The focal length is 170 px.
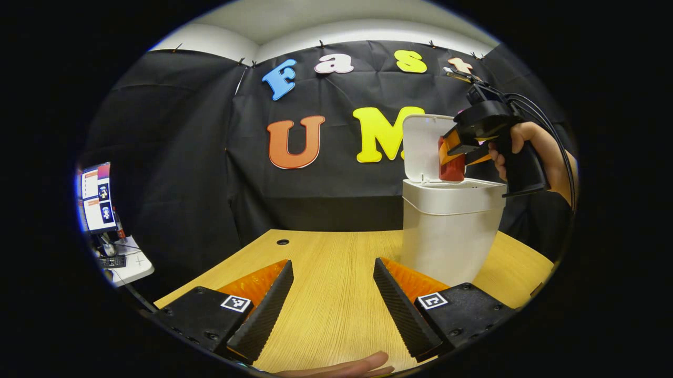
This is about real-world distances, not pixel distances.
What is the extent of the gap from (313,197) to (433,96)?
2.683ft

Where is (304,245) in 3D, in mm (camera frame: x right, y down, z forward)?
(-107, 216, 569)

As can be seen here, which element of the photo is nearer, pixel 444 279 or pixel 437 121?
pixel 444 279

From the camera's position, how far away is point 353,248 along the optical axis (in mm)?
544

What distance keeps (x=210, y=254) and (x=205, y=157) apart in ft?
1.638

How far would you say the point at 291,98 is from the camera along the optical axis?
2.244ft

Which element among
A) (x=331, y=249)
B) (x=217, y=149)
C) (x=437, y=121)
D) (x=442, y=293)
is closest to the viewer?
(x=442, y=293)

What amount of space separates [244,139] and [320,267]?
0.704m

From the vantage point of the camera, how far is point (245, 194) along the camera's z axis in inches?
28.97

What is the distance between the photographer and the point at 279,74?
2.192 ft

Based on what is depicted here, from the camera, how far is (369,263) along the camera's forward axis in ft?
1.417

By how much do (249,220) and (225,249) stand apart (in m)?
0.211

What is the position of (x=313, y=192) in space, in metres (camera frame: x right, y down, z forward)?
(-0.090, -0.003, 0.713)

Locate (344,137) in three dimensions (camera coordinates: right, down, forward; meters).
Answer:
(0.040, -0.269, 0.681)

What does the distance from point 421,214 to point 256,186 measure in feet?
2.287

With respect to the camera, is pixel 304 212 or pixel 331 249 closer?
pixel 331 249

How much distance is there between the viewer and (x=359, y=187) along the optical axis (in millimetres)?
689

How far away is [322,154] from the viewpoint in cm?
69.7

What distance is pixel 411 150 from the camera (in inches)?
14.02

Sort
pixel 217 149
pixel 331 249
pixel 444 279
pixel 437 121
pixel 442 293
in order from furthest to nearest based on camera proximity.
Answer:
pixel 217 149
pixel 331 249
pixel 437 121
pixel 444 279
pixel 442 293

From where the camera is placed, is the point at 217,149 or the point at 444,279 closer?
the point at 444,279

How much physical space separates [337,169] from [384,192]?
0.225 m

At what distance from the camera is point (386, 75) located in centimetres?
61.9
